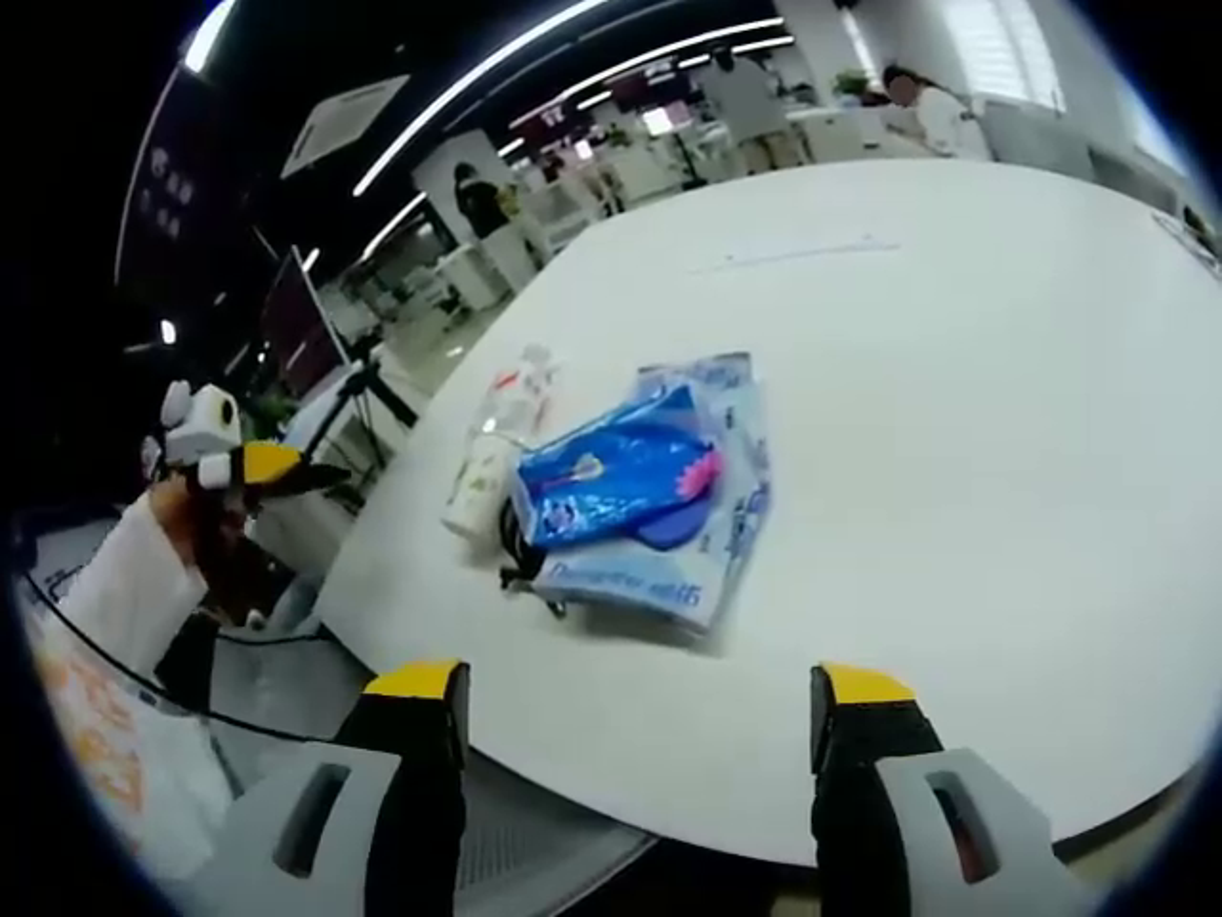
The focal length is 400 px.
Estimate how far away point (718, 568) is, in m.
0.215
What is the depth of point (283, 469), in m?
0.193
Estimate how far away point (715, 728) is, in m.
0.174
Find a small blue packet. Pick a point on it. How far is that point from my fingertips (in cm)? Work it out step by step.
Where the fingertips would meet: pixel (662, 641), depth ≈ 12.8 cm
Small blue packet: pixel (638, 463), depth ≈ 26.6 cm
Forward = object depth − fingertip depth = 26.6 − 12.8 = 13.8 cm
Right of the fingertips ≈ -0.5 cm
Down from the fingertips ≈ -6.4 cm
Straight-line distance = √(forward² + right² + down²) = √(13.8² + (-0.5)² + (-6.4)²) = 15.2 cm
